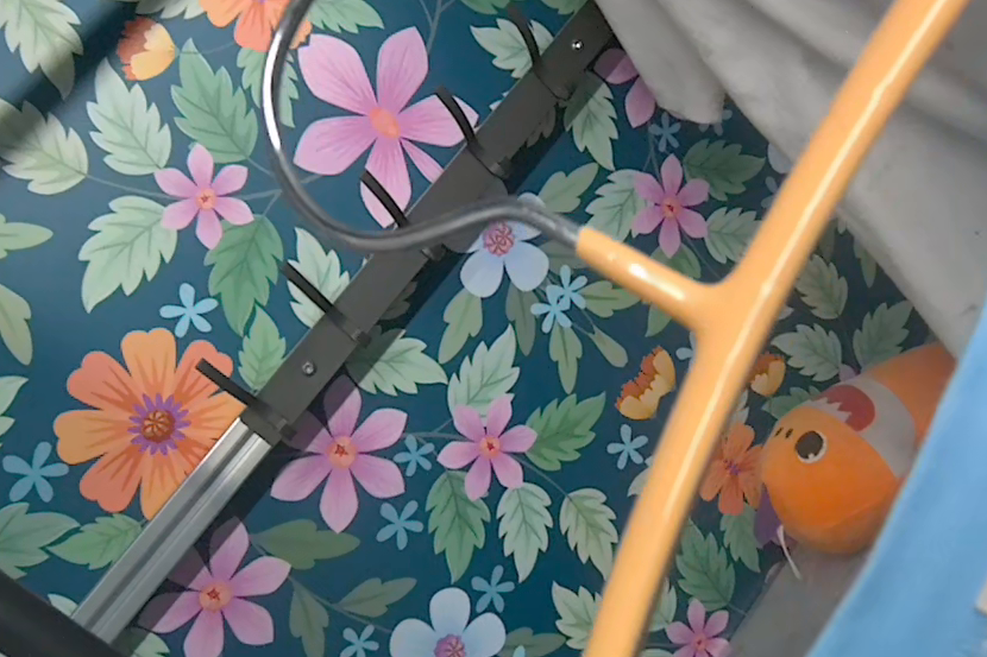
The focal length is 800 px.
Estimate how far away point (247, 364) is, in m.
0.55
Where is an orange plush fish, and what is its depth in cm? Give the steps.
Pixel: (846, 441)
Opposite edges: (795, 540), (884, 364)
Size in the image = √((884 − 795)² + (540 − 364)²) = 197 px
Actual size ≈ 14.7 cm
Depth = focal length × actual size / size in the image = 800 × 14.7 / 197 = 59.7 cm
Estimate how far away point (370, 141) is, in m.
0.57
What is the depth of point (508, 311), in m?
0.61
